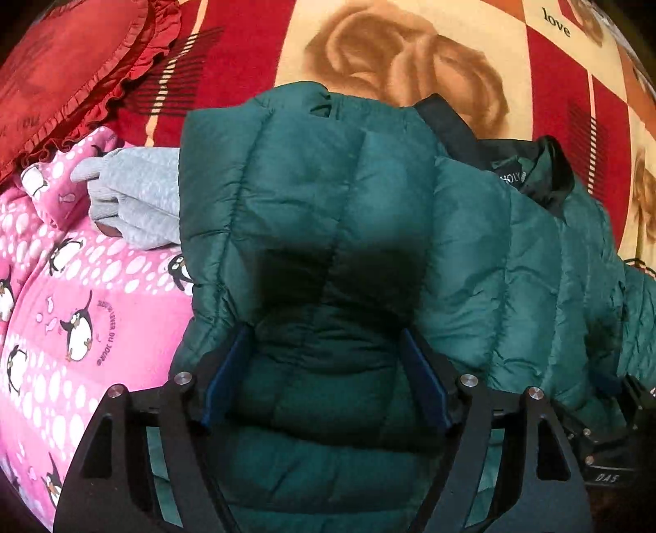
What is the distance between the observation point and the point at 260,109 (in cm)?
12.1

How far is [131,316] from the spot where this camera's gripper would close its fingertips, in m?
0.131

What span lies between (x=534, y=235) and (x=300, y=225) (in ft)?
0.454

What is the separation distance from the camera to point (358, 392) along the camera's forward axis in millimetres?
96

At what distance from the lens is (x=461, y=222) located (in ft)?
0.368

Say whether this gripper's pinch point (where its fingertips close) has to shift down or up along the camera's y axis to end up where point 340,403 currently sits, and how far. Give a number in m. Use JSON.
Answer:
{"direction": "down", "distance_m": 0.020}

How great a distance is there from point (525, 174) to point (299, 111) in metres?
0.201

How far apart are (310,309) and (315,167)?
66mm

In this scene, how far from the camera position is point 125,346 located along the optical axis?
0.387 feet

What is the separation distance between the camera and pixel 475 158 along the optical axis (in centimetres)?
15.4

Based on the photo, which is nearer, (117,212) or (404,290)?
(404,290)

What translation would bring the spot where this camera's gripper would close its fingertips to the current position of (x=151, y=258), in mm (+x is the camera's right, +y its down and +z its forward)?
(-141, -44, 40)

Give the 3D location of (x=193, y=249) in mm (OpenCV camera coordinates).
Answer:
(-66, -10, 114)

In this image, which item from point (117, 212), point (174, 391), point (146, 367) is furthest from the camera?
point (117, 212)

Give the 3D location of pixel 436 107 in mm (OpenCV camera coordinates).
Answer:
(92, -133, 163)

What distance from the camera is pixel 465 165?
0.125 meters

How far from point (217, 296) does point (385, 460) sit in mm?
105

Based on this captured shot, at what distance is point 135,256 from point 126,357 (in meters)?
0.095

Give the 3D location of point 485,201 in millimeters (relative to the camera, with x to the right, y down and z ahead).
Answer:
(89, -37, 116)

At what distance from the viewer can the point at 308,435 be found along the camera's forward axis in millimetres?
88

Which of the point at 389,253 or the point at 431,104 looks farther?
the point at 431,104

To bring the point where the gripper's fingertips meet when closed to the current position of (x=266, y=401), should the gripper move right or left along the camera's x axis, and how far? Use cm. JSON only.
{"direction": "left", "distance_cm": 2.4}

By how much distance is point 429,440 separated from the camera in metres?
0.086

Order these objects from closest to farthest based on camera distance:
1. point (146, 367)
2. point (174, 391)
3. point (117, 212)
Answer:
point (174, 391) < point (146, 367) < point (117, 212)

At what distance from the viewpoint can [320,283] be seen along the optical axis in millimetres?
106

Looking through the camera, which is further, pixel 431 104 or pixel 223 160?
pixel 431 104

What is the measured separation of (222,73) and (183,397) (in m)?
0.267
